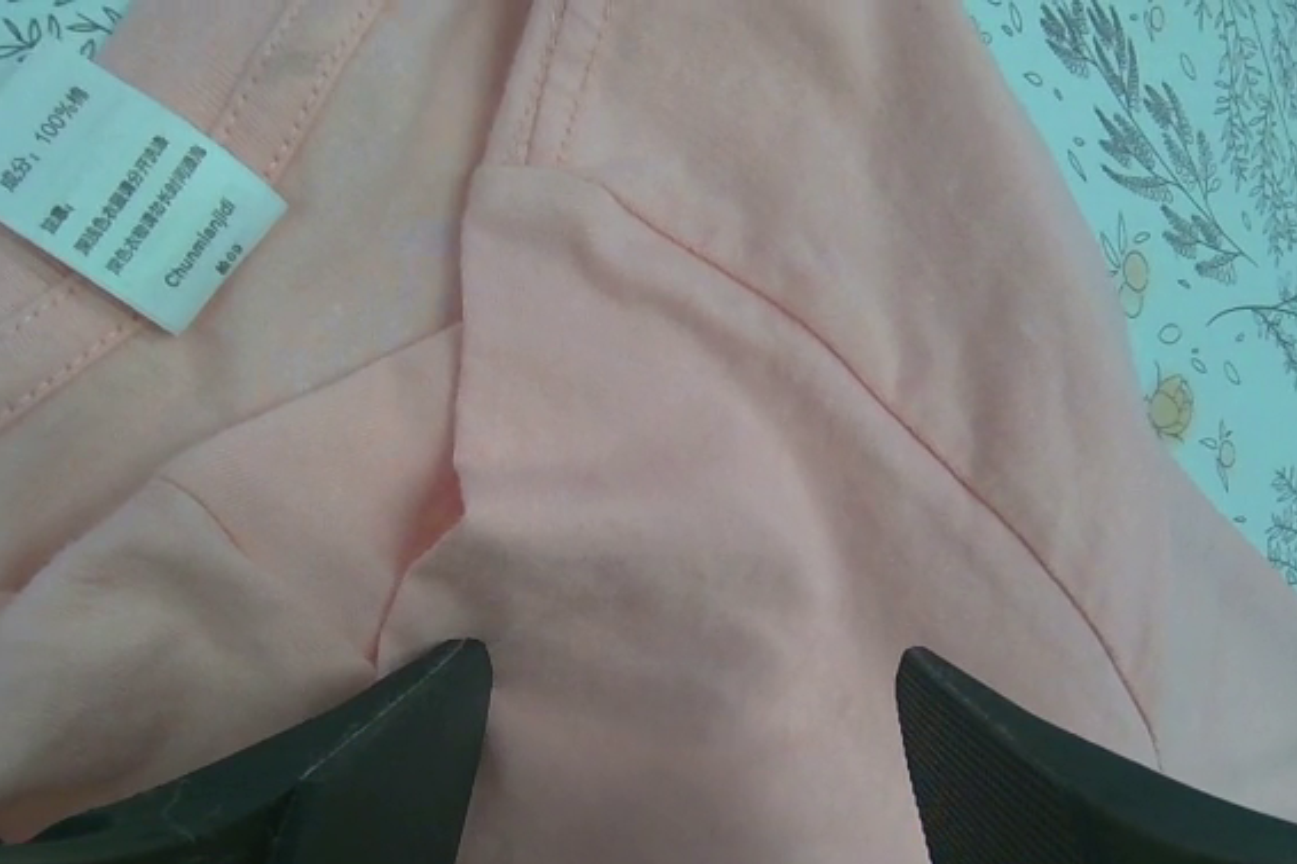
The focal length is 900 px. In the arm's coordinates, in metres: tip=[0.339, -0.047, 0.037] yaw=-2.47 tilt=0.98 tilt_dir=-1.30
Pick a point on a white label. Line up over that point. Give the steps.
White label: at (92, 170)
Where the gripper would land: (648, 658)
Gap right in the picture ~ -0.084 m
Gap up in the picture ~ 0.069 m
Picture right, in the arm's axes = (cos(yaw), sin(yaw)) = (cos(-2.47), sin(-2.47)) = (-0.783, -0.622)
Picture up, in the arm's axes = (-sin(yaw), cos(yaw)) = (0.622, -0.783)
Move = gap right * picture right + gap up * picture up = -0.084 * (-0.783, -0.622) + 0.069 * (0.622, -0.783) = (0.109, -0.002) m
Goal = tip + move = (0.339, -0.047) + (0.109, -0.002) = (0.448, -0.049) m
Distance to move = sqrt(0.109**2 + (-0.002)**2) = 0.109 m
Lined up before the move (within 0.02 m)? 0.109 >= 0.02, so no
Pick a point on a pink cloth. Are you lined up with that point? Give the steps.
Pink cloth: at (667, 354)
Where the gripper would land: (648, 658)
Gap right in the picture ~ 0.004 m
Gap up in the picture ~ 0.055 m
Picture right, in the arm's axes = (cos(yaw), sin(yaw)) = (cos(-2.47), sin(-2.47)) = (-0.783, -0.622)
Picture up, in the arm's axes = (-sin(yaw), cos(yaw)) = (0.622, -0.783)
Move = gap right * picture right + gap up * picture up = 0.004 * (-0.783, -0.622) + 0.055 * (0.622, -0.783) = (0.031, -0.046) m
Goal = tip + move = (0.339, -0.047) + (0.031, -0.046) = (0.370, -0.093) m
Distance to move = sqrt(0.031**2 + (-0.046)**2) = 0.055 m
Lined up (within 0.02 m)? 0.055 >= 0.02, so no
